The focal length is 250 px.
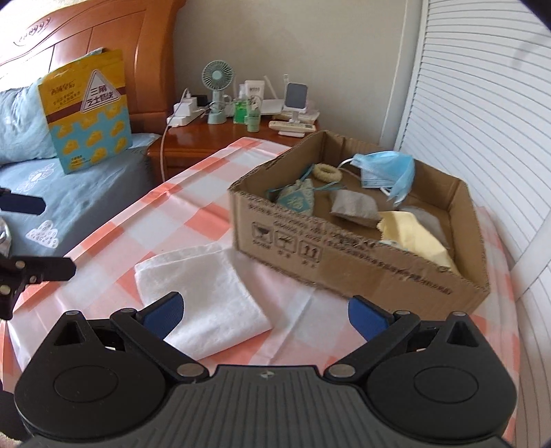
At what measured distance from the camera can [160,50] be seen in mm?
605

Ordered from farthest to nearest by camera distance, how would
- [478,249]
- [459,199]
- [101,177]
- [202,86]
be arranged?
[202,86], [101,177], [459,199], [478,249]

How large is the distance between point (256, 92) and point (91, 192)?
50.8cm

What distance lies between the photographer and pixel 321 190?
34.6cm

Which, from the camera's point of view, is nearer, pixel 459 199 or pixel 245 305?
pixel 245 305

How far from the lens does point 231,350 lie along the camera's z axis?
19.8 cm

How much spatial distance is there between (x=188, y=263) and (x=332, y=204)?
17.5 centimetres

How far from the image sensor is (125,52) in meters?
0.60

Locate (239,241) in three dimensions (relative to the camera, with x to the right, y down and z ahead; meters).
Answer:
(-0.030, 0.005, 0.268)

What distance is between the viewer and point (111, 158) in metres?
0.62

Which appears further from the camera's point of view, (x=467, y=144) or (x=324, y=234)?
(x=467, y=144)

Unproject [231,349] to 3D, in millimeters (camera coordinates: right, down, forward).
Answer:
(-30, 94, 199)

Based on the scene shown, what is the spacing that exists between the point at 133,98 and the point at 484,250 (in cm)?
97.6

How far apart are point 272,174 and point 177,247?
0.14m

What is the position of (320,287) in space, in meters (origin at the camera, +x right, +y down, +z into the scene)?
(0.052, 0.050, 0.245)

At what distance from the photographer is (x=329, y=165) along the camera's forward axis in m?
0.39

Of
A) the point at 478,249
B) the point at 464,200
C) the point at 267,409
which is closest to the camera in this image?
the point at 267,409

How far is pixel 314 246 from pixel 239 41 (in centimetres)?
89.4

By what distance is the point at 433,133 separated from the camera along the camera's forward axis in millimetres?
616

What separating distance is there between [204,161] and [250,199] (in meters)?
0.27

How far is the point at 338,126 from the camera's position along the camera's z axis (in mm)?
930

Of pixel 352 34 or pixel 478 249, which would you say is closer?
pixel 478 249

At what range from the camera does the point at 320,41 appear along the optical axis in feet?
2.32
